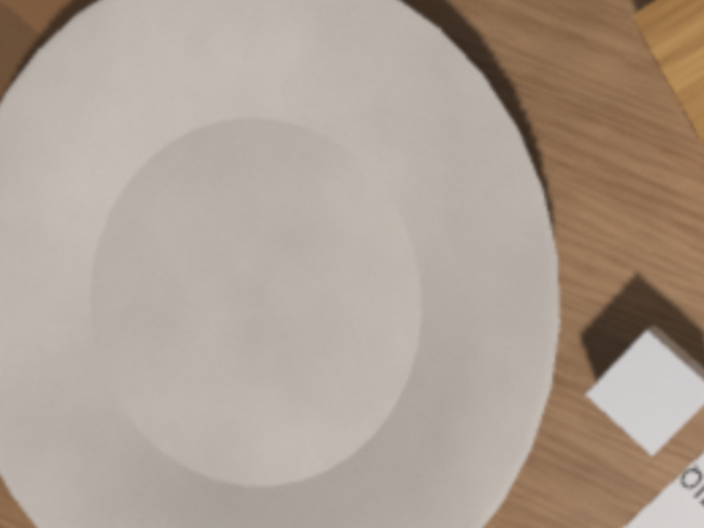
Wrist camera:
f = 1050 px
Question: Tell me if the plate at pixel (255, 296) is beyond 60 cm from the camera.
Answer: No

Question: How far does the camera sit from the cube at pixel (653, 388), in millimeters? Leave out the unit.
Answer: 270

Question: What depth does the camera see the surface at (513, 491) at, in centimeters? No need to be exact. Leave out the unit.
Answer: 31

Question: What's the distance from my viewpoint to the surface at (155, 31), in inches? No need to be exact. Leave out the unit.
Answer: 13

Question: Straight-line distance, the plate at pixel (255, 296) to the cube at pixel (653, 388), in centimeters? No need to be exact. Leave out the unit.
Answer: 13

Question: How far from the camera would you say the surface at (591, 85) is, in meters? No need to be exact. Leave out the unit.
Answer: 0.30

